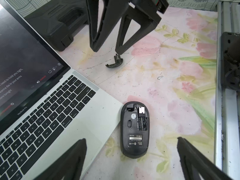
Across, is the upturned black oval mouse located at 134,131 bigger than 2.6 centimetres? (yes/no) Yes.
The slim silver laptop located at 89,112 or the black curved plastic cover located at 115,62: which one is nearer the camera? The slim silver laptop.
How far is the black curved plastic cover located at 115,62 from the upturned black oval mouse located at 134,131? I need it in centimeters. 20.2 centimetres.
